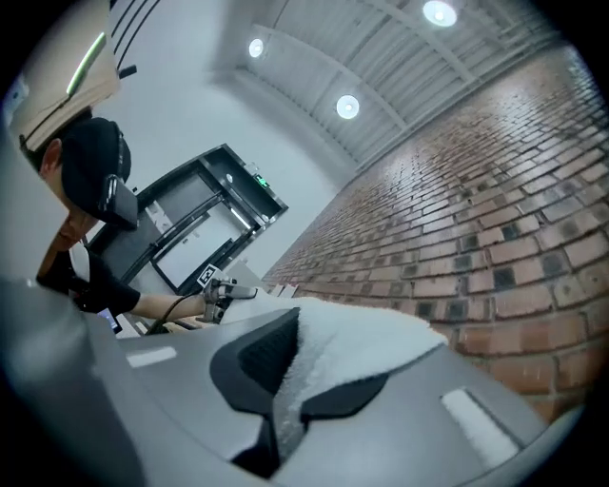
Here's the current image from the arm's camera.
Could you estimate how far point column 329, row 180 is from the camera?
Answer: 3.32 m.
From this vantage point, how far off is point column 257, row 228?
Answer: 2.53 m.
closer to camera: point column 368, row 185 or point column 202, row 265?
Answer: Point column 368, row 185.
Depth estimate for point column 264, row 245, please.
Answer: 2.44 m.
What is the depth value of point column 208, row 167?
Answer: 2.30 m.
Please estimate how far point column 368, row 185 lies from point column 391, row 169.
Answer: 0.34 m.
